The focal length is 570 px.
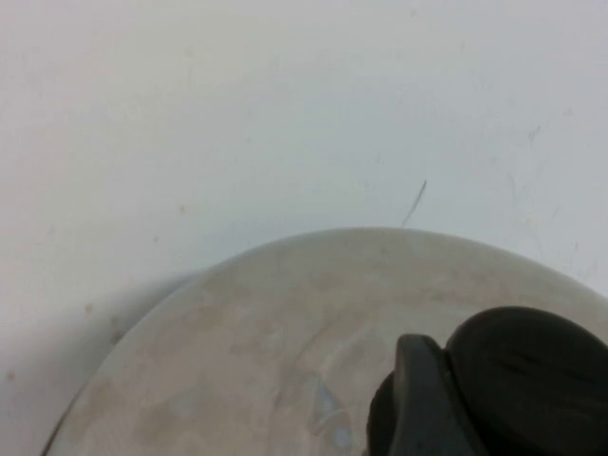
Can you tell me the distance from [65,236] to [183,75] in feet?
0.23

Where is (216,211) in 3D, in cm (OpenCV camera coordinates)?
(-3.3, -1.0, 22.2)

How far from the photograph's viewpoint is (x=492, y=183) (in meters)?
0.29

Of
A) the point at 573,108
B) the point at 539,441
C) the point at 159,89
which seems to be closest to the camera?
the point at 539,441

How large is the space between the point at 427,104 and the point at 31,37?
152 mm

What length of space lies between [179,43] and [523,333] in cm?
14.2

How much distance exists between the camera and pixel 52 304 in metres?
0.21

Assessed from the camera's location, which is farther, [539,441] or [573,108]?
[573,108]

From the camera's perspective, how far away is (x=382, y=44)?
0.22m

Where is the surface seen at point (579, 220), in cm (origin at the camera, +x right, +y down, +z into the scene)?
(16.2, -0.9, 33.6)

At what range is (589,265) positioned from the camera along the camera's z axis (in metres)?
0.36

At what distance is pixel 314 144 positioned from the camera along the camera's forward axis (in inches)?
9.01

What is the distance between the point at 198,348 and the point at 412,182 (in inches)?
5.80

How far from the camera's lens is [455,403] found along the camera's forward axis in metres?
0.09

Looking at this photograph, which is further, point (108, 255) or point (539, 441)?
point (108, 255)

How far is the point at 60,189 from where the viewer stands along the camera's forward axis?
0.624 ft

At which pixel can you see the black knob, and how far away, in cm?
(503,381), 9.4 cm

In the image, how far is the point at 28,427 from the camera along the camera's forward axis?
22.9 centimetres
